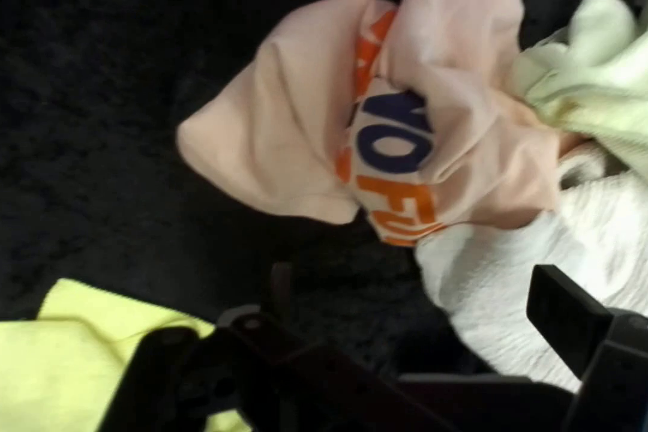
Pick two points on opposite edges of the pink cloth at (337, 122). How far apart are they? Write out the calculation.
True span ≈ 20.0 cm
Edge pixels: (183, 122), (539, 122)
Span in the image = 539 − 183 = 356 px
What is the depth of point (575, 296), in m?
0.132
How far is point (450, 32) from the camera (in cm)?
24.8
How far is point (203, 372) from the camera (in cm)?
10.8
